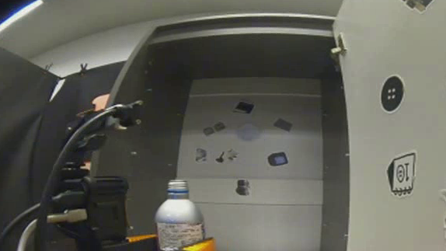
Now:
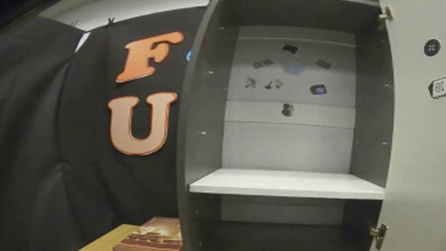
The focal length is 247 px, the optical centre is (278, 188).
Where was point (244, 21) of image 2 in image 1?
[192, 74]
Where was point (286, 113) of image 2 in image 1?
[241, 191]
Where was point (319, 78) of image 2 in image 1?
[279, 143]
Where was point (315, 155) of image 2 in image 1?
[278, 240]
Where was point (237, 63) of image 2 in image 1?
[186, 130]
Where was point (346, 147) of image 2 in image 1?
[314, 227]
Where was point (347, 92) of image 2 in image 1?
[312, 160]
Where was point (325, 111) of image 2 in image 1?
[287, 186]
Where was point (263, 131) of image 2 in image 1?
[217, 214]
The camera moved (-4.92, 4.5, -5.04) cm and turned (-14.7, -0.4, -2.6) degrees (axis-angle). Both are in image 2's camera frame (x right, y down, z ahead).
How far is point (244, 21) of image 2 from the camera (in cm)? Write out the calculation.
Same point in image 1: (192, 74)
Lens distortion: too large to triangulate
Estimated depth ≈ 27.7 cm
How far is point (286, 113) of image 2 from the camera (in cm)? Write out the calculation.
Same point in image 1: (241, 191)
Lens distortion: too large to triangulate
Estimated depth ≈ 32.1 cm
